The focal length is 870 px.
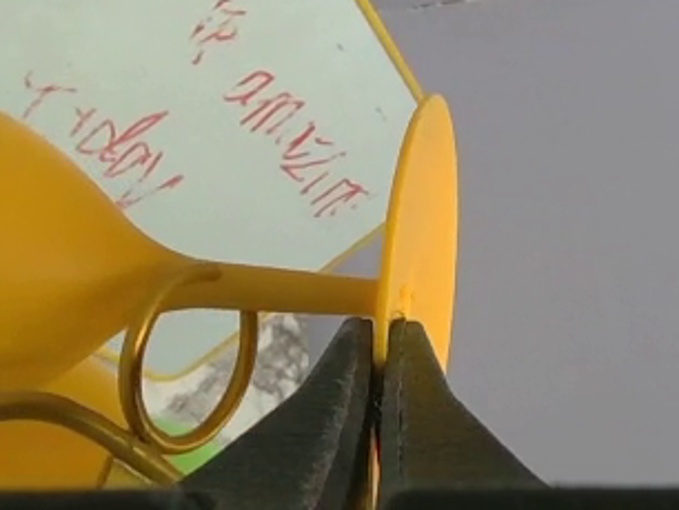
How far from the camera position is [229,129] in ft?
1.690

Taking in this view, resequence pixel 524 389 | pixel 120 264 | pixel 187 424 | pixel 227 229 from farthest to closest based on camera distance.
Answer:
pixel 524 389 > pixel 187 424 > pixel 227 229 > pixel 120 264

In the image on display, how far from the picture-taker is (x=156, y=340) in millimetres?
628

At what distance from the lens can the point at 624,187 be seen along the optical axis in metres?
0.831

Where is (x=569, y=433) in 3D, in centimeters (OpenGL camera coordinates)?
(23.2, -18.0, -86.5)

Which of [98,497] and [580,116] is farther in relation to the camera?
[580,116]

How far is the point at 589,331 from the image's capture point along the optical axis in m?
0.852

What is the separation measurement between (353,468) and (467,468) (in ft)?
0.036

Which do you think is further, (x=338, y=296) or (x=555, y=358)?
(x=555, y=358)

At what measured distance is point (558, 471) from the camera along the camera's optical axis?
2.859ft

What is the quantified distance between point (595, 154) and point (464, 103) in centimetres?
14.9

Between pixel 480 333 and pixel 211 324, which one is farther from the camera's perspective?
pixel 480 333

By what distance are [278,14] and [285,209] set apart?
6.09 inches

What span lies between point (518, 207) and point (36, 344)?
766 millimetres

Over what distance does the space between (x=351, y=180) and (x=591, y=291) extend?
0.360m

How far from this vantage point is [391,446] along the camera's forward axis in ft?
0.298

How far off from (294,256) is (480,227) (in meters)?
0.326

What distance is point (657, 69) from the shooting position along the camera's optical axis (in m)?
0.812

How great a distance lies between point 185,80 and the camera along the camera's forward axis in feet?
1.561

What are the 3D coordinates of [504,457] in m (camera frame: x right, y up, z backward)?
(0.017, -0.020, -0.086)

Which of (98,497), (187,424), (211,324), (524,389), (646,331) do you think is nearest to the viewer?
(98,497)

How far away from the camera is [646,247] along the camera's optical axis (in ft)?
2.701

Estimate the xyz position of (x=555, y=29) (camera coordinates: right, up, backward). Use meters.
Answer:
(0.219, 0.228, -0.858)
